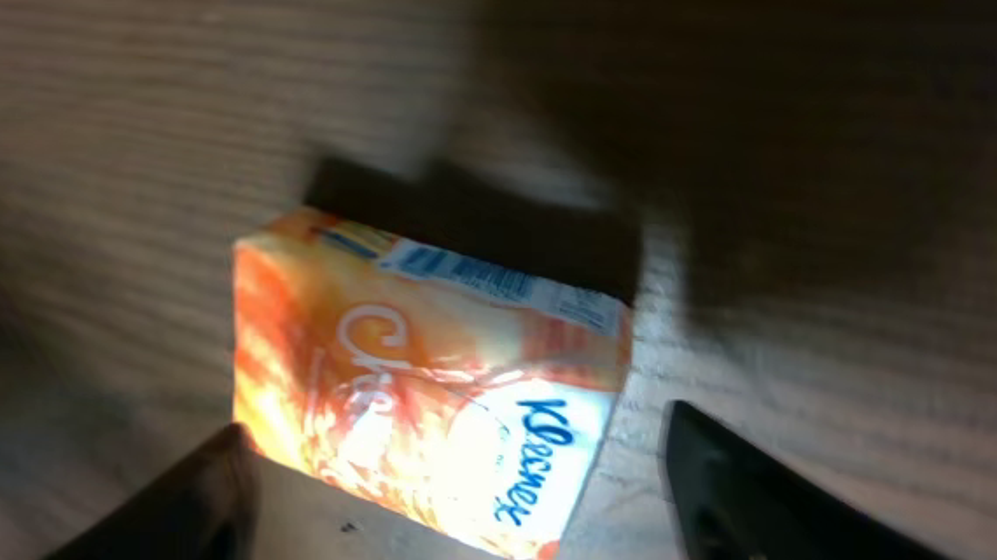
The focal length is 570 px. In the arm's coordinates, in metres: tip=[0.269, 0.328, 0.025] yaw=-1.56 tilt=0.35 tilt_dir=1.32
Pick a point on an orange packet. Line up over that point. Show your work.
Orange packet: pixel (431, 364)
Going straight down, the gripper lands at: (451, 447)
Offset right in the image ≈ -0.005 m
Offset up in the image ≈ 0.015 m
Image right, in the arm's axes = (cos(yaw), sin(yaw)) = (cos(-1.56), sin(-1.56)) = (0.011, -1.000)
Image up, in the arm's axes = (-sin(yaw), cos(yaw)) = (1.000, 0.011)
Move = offset right × image right + offset up × image up = -0.005 × (0.011, -1.000) + 0.015 × (1.000, 0.011) = (0.015, 0.005) m
New position = tip + move = (0.269, 0.328) + (0.015, 0.005) = (0.284, 0.333) m
Distance to move = √(0.015² + 0.005²) = 0.016 m
Already lined up (within 0.02 m)? 0.016 < 0.02, so yes
